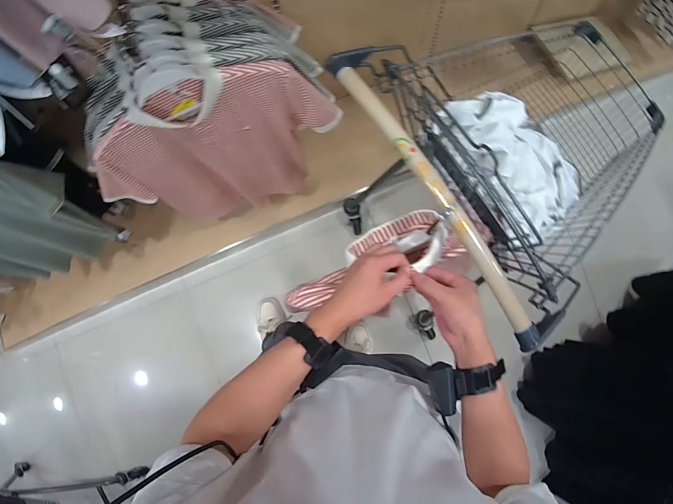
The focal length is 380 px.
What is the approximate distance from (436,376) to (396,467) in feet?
0.551

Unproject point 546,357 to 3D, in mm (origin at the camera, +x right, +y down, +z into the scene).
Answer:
(855, 420, 1319)

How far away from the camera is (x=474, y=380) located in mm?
434

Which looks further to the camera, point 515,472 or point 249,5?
point 249,5

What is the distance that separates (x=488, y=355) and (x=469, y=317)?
0.055m

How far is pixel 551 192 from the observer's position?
0.864 m

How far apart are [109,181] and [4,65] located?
51.3 cm

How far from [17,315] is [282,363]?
5.821ft

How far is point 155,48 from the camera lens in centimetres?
54.1

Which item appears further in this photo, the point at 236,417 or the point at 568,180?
the point at 568,180

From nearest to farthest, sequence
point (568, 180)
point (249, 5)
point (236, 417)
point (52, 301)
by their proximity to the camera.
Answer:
point (236, 417), point (249, 5), point (568, 180), point (52, 301)

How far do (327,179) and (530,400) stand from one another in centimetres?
120.6

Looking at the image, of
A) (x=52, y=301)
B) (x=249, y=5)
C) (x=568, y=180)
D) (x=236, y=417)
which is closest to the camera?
(x=236, y=417)

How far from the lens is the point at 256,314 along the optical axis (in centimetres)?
138.1

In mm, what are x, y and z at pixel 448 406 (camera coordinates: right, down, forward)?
(148, 197, 446)

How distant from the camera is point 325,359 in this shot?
458 millimetres

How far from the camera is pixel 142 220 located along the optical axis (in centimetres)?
131.8

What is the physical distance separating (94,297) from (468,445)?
1572 millimetres

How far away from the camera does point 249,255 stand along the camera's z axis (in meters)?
1.438

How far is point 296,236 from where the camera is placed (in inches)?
57.00

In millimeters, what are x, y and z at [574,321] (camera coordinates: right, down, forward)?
(1030, 297, 1378)

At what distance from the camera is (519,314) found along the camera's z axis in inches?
18.11
